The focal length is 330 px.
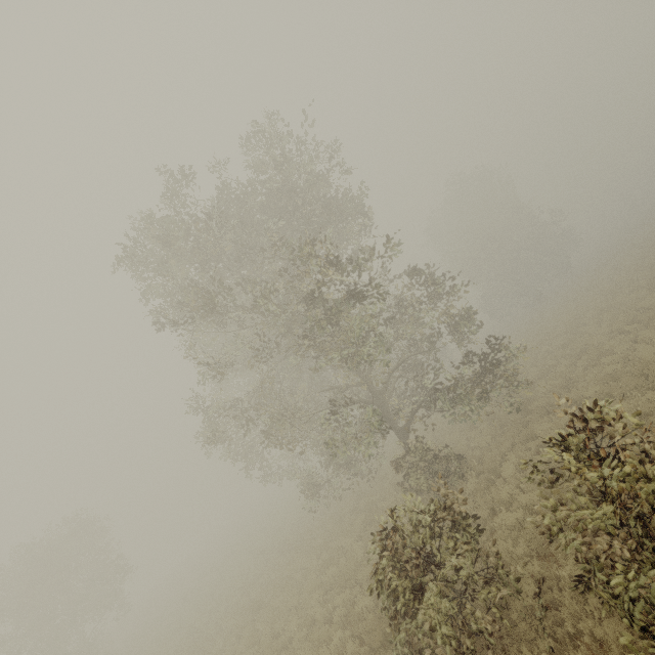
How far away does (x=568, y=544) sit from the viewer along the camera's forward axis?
14.6 feet

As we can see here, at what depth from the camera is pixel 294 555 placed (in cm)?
1736

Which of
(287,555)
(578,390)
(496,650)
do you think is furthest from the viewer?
(287,555)

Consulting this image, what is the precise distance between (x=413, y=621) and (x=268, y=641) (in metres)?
8.66

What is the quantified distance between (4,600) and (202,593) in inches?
577

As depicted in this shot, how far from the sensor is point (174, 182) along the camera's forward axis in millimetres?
14672

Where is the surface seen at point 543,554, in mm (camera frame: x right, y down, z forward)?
(4867, 5097, 7363)

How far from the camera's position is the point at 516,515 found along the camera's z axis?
332 inches

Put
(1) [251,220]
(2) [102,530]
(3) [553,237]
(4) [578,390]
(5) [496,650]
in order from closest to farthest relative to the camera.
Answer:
(5) [496,650] < (4) [578,390] < (1) [251,220] < (2) [102,530] < (3) [553,237]

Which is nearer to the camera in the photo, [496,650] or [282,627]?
[496,650]

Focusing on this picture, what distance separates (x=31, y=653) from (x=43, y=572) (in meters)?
5.12

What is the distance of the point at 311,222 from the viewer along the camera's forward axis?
49.6ft

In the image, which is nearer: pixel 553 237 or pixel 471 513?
pixel 471 513

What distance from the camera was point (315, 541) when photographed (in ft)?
55.5

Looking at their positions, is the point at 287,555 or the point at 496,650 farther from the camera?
the point at 287,555

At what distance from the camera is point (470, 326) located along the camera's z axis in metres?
15.5

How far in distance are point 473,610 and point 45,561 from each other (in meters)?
32.0

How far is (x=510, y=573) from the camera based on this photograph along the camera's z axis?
5.78 metres

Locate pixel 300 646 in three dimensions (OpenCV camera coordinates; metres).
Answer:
(-0.85, 10.00, 10.27)

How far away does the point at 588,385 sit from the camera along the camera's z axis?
12.3 metres

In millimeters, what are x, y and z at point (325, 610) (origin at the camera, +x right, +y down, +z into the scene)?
(-51, 9397, 10875)
